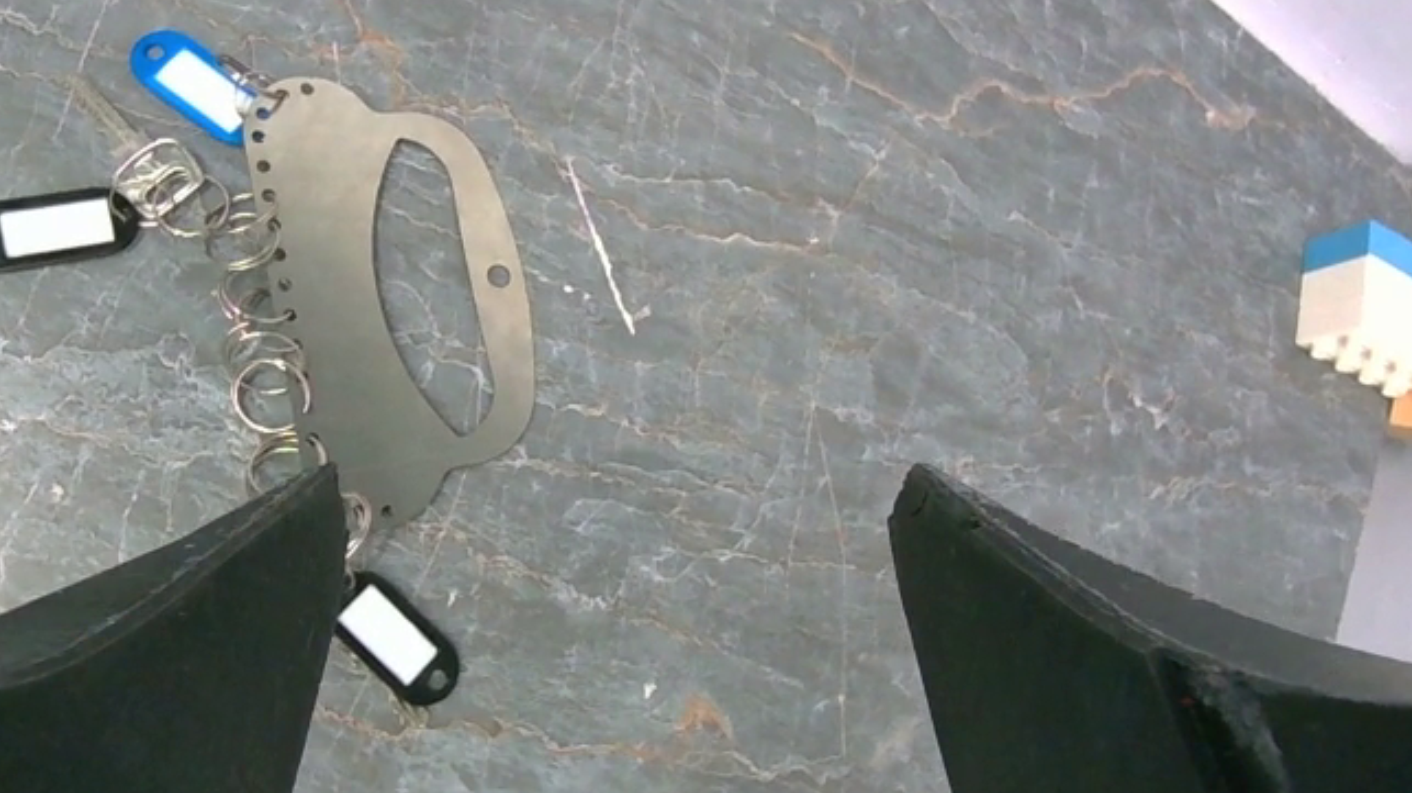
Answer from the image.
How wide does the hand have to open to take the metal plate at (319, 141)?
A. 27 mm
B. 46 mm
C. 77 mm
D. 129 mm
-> C
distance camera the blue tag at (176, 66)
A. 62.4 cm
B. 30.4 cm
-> B
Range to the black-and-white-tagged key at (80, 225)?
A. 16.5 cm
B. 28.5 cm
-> B
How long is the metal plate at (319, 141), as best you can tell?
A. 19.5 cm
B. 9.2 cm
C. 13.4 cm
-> C
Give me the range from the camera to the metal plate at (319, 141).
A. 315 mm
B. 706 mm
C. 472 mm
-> A
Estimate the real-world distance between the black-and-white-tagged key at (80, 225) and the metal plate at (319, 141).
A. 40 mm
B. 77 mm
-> B
